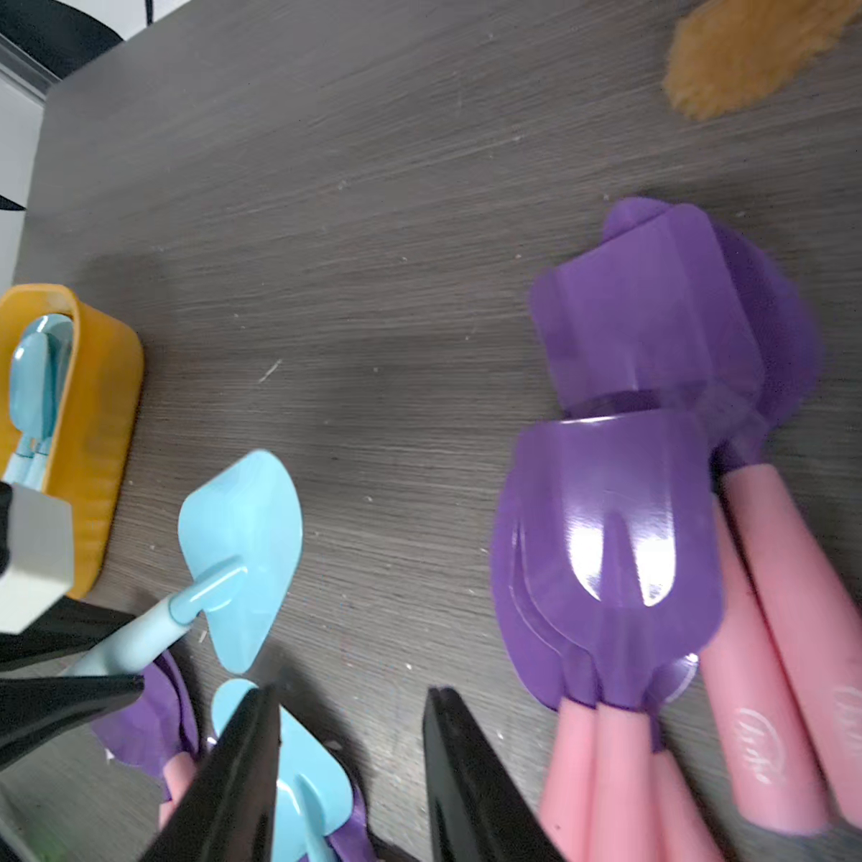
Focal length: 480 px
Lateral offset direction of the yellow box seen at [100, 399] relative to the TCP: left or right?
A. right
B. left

B

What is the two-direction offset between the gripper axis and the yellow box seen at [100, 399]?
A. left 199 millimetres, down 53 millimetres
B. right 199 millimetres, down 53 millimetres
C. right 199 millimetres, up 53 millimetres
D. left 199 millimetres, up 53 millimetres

A

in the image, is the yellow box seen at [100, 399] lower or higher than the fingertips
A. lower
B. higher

B

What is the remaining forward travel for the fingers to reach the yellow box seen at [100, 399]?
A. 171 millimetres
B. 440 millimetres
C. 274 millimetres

C

